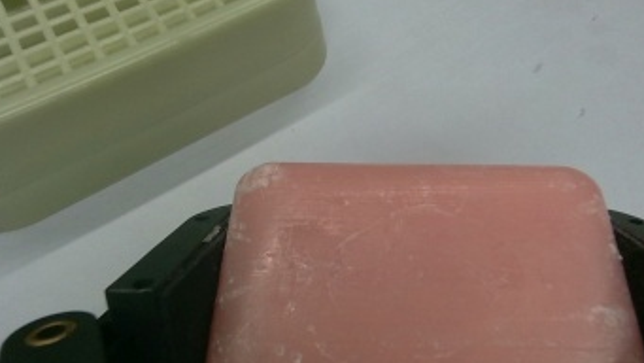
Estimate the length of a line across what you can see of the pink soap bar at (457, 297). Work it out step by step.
Physical span ≈ 6.9 cm
Edge pixels: (218, 297), (627, 297)
Span in the image = 627 − 218 = 409 px
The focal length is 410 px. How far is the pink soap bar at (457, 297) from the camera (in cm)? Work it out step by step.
Distance = focal length × physical span ÷ span in the image = 410 × 6.9 ÷ 409 = 6.9 cm
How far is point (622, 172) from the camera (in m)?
0.125
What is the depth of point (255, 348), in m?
0.062
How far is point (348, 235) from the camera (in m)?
0.069
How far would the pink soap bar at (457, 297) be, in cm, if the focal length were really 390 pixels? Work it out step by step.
Distance = focal length × physical span ÷ span in the image = 390 × 6.9 ÷ 409 = 6.6 cm
